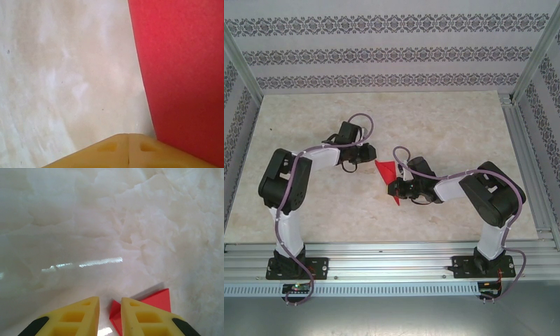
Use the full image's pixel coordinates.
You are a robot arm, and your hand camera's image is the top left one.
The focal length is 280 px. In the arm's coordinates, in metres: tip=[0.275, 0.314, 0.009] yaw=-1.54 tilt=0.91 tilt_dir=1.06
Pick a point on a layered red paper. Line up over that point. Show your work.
Layered red paper: pixel (185, 14)
Where the gripper would land: (142, 144)
Gap right in the picture ≈ 0.024 m
Gap up in the picture ≈ 0.044 m
Picture right, in the arm's axes = (cos(yaw), sin(yaw)) = (cos(-1.54), sin(-1.54)) = (0.031, -1.000)
Picture up, in the arm's axes = (-sin(yaw), cos(yaw)) = (1.000, 0.031)
Move = gap right * picture right + gap up * picture up = 0.024 * (0.031, -1.000) + 0.044 * (1.000, 0.031) = (0.045, -0.023) m
Goal = tip + move = (0.275, 0.314) + (0.045, -0.023) = (0.320, 0.291) m
Distance to move = sqrt(0.045^2 + (-0.023)^2) = 0.051 m
Lined up to begin with (within 0.02 m)? 0.051 >= 0.02, so no
